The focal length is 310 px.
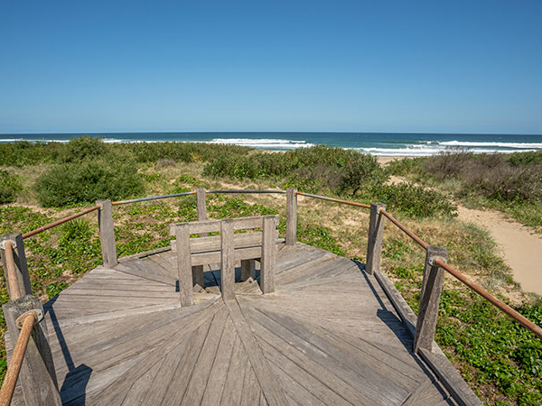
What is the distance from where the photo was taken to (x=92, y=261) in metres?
6.75

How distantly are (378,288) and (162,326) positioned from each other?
3.01 m

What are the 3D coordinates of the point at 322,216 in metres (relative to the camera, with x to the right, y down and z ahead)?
(1.79, 0.45, 10.71)

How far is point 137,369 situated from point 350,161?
13.1 metres

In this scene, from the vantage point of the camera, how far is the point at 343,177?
1423cm

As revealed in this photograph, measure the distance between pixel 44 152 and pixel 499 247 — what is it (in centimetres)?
2447

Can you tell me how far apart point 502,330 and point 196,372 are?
15.4 feet

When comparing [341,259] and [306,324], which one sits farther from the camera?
[341,259]

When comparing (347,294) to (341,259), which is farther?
(341,259)

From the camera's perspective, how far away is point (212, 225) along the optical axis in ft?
12.4

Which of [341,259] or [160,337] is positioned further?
[341,259]

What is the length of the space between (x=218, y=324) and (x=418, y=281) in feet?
15.2

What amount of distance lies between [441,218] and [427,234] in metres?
2.04

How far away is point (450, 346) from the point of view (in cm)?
447

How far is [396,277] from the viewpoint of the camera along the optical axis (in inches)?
261

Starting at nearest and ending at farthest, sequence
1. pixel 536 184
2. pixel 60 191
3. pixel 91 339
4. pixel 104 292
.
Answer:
1. pixel 91 339
2. pixel 104 292
3. pixel 60 191
4. pixel 536 184

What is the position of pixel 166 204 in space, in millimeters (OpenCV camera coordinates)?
(-3847, 51, 11305)

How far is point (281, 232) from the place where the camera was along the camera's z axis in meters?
8.81

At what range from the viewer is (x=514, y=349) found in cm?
441

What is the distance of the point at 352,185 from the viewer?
14.0 meters

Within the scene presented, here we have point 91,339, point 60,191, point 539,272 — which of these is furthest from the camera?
point 60,191

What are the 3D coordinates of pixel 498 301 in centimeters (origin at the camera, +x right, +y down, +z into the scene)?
(159, 69, 221)

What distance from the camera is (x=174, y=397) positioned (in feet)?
8.46
